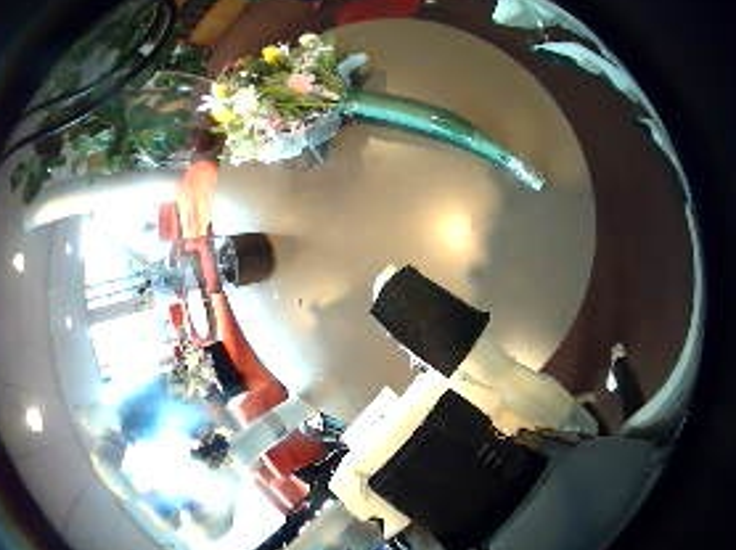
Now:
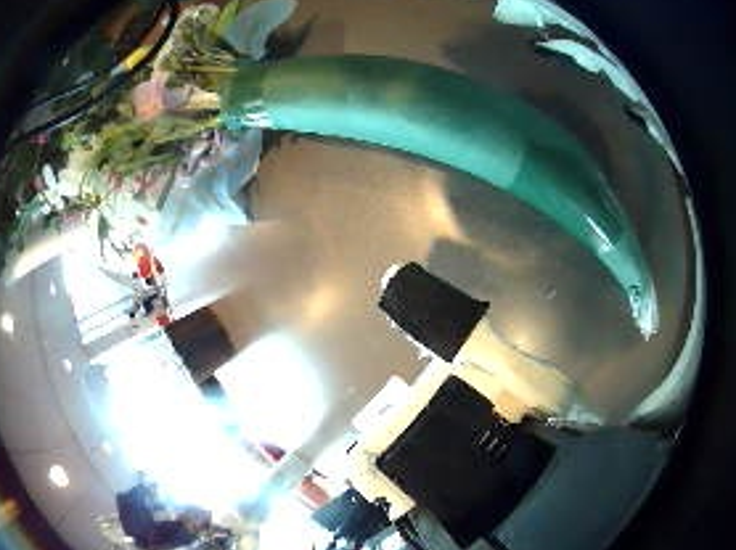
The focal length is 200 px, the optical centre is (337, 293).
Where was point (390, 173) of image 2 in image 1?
[398, 136]
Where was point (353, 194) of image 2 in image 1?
[382, 145]
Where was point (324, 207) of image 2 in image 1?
[369, 150]
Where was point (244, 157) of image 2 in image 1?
[328, 128]
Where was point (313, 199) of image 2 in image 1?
[364, 147]
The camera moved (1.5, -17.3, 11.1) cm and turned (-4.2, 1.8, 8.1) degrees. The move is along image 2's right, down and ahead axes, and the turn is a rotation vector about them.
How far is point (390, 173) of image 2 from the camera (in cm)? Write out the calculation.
In image 1: (398, 136)
Lens distortion: too large to triangulate
Depth by eye ≈ 9.4 cm
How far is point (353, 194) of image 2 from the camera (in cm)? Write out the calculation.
In image 1: (382, 145)
Lens distortion: too large to triangulate
Depth by eye ≈ 11.0 cm
